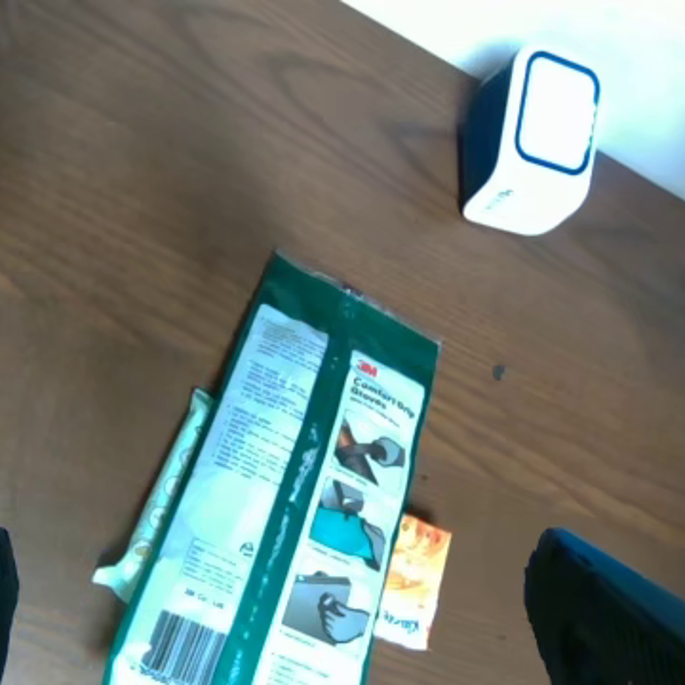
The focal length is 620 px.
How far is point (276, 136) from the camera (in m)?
0.466
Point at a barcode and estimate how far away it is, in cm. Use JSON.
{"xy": [183, 644], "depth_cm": 30.8}
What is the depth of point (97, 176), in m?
0.407
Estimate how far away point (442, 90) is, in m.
0.542
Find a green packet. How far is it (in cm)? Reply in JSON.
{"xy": [252, 609], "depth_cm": 32.4}
